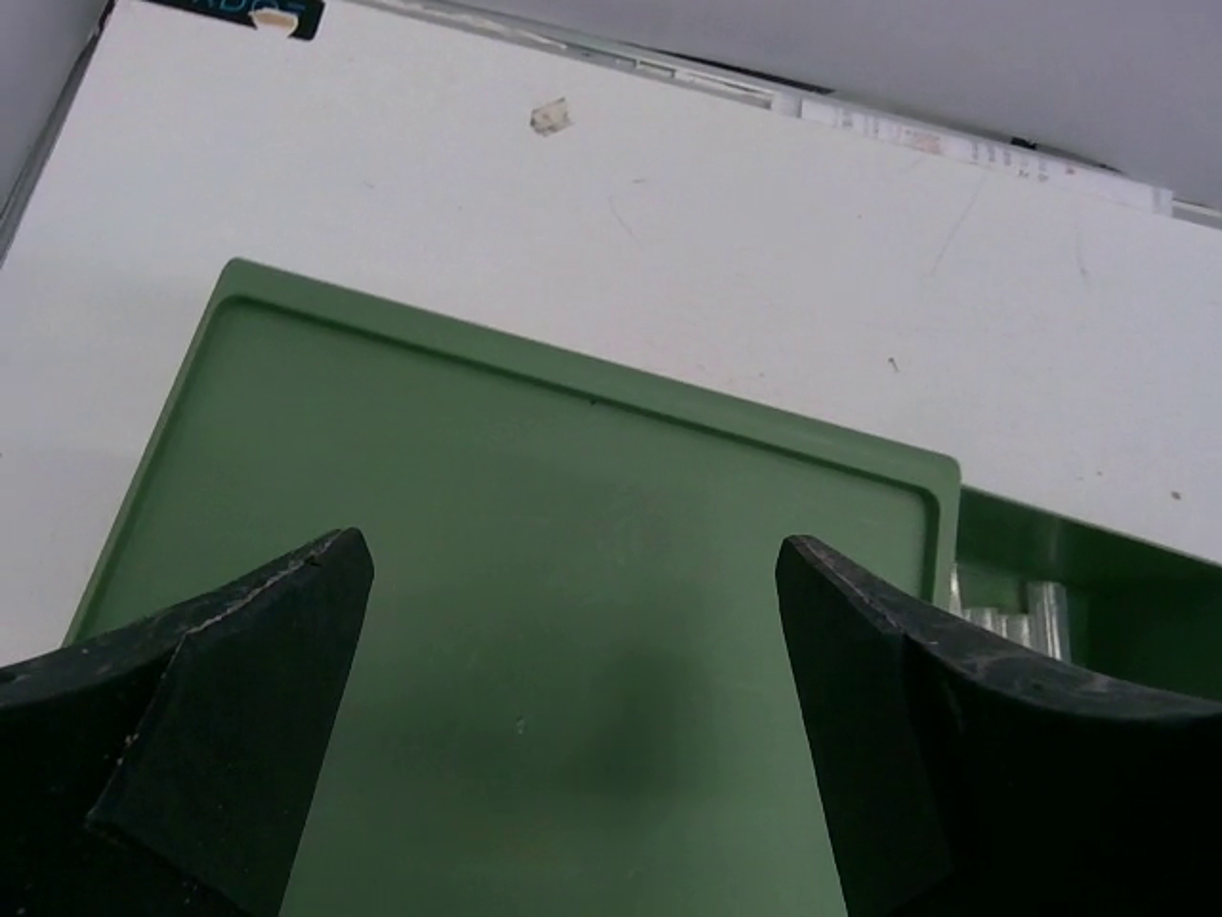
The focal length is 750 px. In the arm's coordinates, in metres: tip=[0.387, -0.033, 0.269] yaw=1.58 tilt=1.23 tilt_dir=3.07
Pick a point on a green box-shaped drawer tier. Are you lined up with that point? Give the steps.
Green box-shaped drawer tier: pixel (569, 736)
Where the gripper would land if lowered straight down: (548, 577)
Error right in the picture: about 0.006 m
Error up in the picture: about -0.035 m
Picture right, in the arm's axes = (cos(yaw), sin(yaw)) = (cos(1.58), sin(1.58)) = (-0.009, 1.000)
Picture up, in the arm's axes = (-sin(yaw), cos(yaw)) = (-1.000, -0.009)
Move = error right * picture right + error up * picture up = 0.006 * (-0.009, 1.000) + (-0.035) * (-1.000, -0.009) = (0.035, 0.006) m
New position = tip + move = (0.387, -0.033) + (0.035, 0.006) = (0.422, -0.027) m
Distance to move = sqrt(0.035^2 + 0.006^2) = 0.036 m
Lined up (within 0.02 m)? 0.036 >= 0.02, so no
